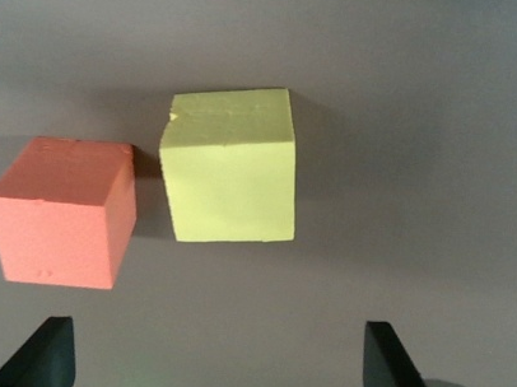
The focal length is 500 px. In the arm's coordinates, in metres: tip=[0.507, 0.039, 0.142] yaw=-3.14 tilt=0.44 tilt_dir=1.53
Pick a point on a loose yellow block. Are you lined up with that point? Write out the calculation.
Loose yellow block: pixel (228, 166)
Going straight down, the gripper lands at: (232, 195)
Error right in the image ≈ -0.001 m
Error up in the image ≈ 0.017 m
Image right, in the arm's axes = (cos(yaw), sin(yaw)) = (cos(-3.14), sin(-3.14)) = (-1.000, -0.002)
Image up, in the arm's axes = (-sin(yaw), cos(yaw)) = (0.002, -1.000)
Move = error right * image right + error up * image up = -0.001 * (-1.000, -0.002) + 0.017 * (0.002, -1.000) = (0.001, -0.017) m
New position = tip + move = (0.507, 0.039) + (0.001, -0.017) = (0.508, 0.022) m
Length of the move = sqrt(0.001^2 + (-0.017)^2) = 0.017 m
Lined up (within 0.02 m)? 0.017 < 0.02, so yes
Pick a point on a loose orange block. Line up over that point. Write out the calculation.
Loose orange block: pixel (63, 211)
Going straight down, the gripper lands at: (232, 195)
Error right in the image ≈ -0.084 m
Error up in the image ≈ -0.009 m
Image right, in the arm's axes = (cos(yaw), sin(yaw)) = (cos(-3.14), sin(-3.14)) = (-1.000, -0.002)
Image up, in the arm's axes = (-sin(yaw), cos(yaw)) = (0.002, -1.000)
Move = error right * image right + error up * image up = -0.084 * (-1.000, -0.002) + (-0.009) * (0.002, -1.000) = (0.084, 0.009) m
New position = tip + move = (0.507, 0.039) + (0.084, 0.009) = (0.591, 0.048) m
Length of the move = sqrt(0.084^2 + 0.009^2) = 0.084 m
Lined up to begin with (within 0.02 m)? 0.084 >= 0.02, so no
